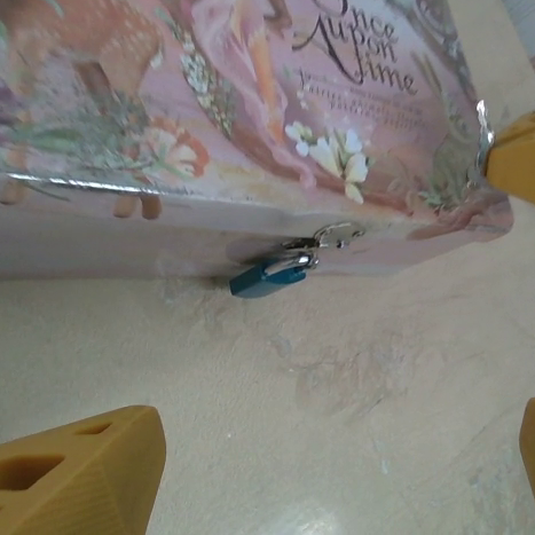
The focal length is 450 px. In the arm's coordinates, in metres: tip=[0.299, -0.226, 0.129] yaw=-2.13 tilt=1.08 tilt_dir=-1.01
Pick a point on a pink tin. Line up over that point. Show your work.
Pink tin: pixel (202, 112)
Going straight down, the gripper lands at: (154, 446)
Offset right in the image ≈ -0.032 m (as if seen from straight overhead; perspective puts the point's pixel right of the landing spot)
Offset up in the image ≈ 0.085 m
Image right, in the arm's axes = (cos(yaw), sin(yaw)) = (cos(-2.13), sin(-2.13)) = (-0.531, -0.848)
Image up, in the arm's axes = (-sin(yaw), cos(yaw)) = (0.848, -0.531)
Move = offset right · image right + offset up · image up = -0.032 · (-0.531, -0.848) + 0.085 · (0.848, -0.531) = (0.089, -0.018) m
Goal = tip + move = (0.299, -0.226) + (0.089, -0.018) = (0.388, -0.244) m
Length of the move = √(0.089² + (-0.018)²) = 0.091 m
Lined up before moving (within 0.02 m)? 0.091 ≥ 0.02, so no
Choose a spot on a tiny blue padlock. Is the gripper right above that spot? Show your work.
Tiny blue padlock: pixel (265, 280)
Going straight down, the gripper lands at: (154, 446)
Offset right in the image ≈ 0.023 m
Offset up in the image ≈ 0.064 m
Image right, in the arm's axes = (cos(yaw), sin(yaw)) = (cos(-2.13), sin(-2.13)) = (-0.531, -0.848)
Image up, in the arm's axes = (-sin(yaw), cos(yaw)) = (0.848, -0.531)
Move = offset right · image right + offset up · image up = 0.023 · (-0.531, -0.848) + 0.064 · (0.848, -0.531) = (0.042, -0.053) m
Goal = tip + move = (0.299, -0.226) + (0.042, -0.053) = (0.341, -0.279) m
Length of the move = √(0.042² + (-0.053)²) = 0.068 m
Lined up (within 0.02 m)? 0.068 ≥ 0.02, so no
